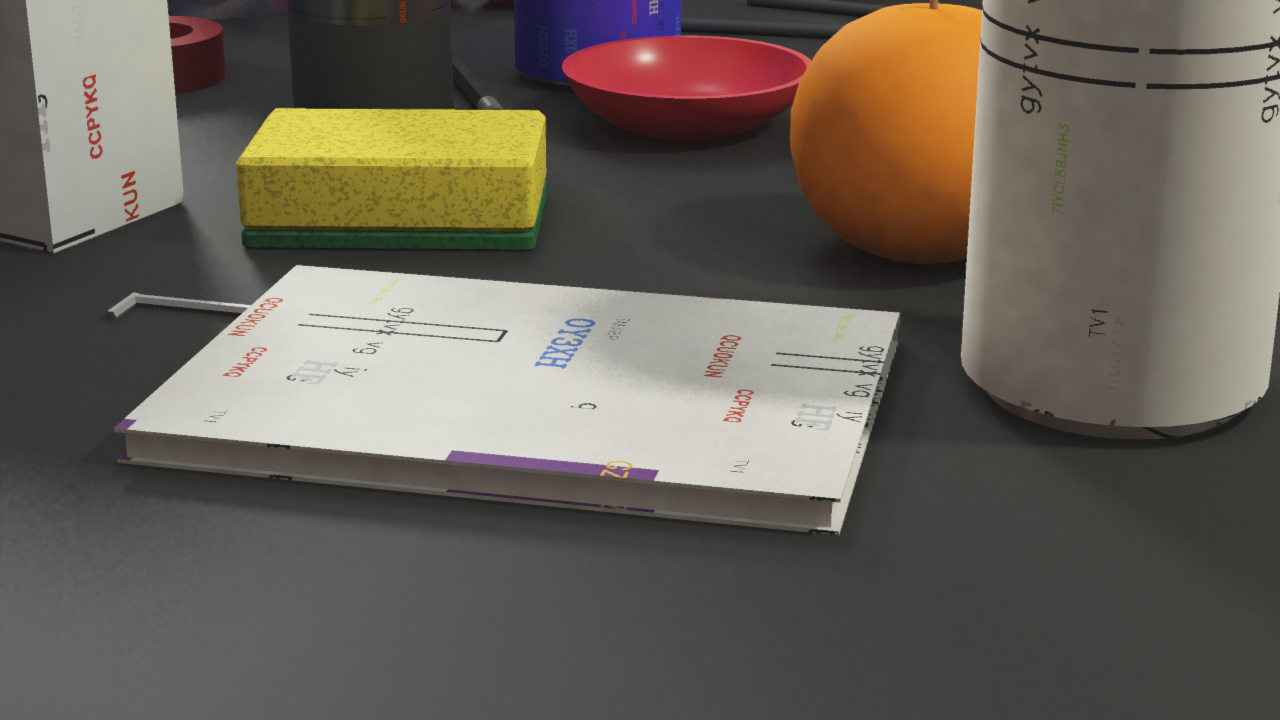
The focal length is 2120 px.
The sponge near (394, 180) — depth?

64.2 centimeters

The bowl near (686, 76) — depth?

80.8 centimeters

The hex key near (174, 305) — depth?

60.2 centimeters

The book near (533, 397) — depth?

52.2 centimeters

